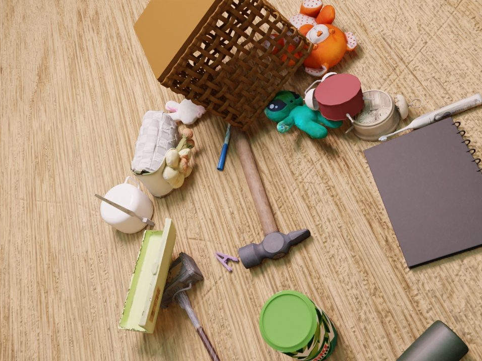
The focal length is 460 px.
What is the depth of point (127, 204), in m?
0.933
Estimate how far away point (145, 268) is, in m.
0.780
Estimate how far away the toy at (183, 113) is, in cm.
104.9
